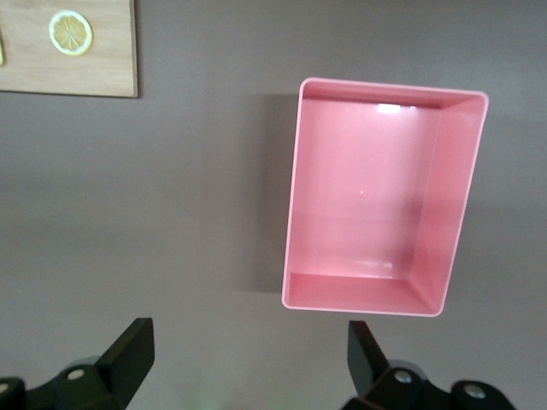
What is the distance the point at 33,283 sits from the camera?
0.582m

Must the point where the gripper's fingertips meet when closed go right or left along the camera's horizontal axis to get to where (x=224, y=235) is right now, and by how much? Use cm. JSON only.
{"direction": "left", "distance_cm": 7.6}

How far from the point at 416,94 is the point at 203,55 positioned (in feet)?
1.024

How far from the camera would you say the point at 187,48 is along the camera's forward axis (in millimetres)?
491

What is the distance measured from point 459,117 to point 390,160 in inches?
4.47

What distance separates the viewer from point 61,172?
0.535m

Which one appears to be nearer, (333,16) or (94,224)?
(333,16)

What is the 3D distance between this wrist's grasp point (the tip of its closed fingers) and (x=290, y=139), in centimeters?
39.8

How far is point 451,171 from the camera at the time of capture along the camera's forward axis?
0.478 m

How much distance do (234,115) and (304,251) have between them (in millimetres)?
253

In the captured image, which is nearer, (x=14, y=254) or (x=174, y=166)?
(x=174, y=166)

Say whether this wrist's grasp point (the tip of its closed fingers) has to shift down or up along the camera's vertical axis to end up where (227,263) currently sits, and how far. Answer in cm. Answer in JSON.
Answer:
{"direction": "down", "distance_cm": 4.0}

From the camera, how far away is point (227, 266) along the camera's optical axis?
0.576m

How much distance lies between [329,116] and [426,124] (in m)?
0.154

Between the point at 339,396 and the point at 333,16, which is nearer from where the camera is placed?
the point at 333,16

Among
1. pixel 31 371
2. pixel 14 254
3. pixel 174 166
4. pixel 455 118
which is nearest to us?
pixel 455 118

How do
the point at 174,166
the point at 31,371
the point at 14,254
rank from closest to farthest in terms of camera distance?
the point at 174,166 → the point at 14,254 → the point at 31,371

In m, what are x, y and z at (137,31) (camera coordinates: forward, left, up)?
(0.486, 0.205, 0.260)

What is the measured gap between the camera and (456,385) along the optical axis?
0.326 ft

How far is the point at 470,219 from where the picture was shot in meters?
0.557

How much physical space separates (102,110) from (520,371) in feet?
2.898

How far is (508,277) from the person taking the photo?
58.3 cm

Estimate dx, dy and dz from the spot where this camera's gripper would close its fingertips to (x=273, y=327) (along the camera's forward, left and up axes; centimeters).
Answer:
(44.2, -0.8, -16.3)

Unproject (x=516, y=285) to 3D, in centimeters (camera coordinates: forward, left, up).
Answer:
(58.7, -43.2, -14.2)

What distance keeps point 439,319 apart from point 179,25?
661 mm

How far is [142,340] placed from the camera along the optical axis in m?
0.137

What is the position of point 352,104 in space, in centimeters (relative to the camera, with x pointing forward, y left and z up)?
(51.1, -11.9, 15.8)
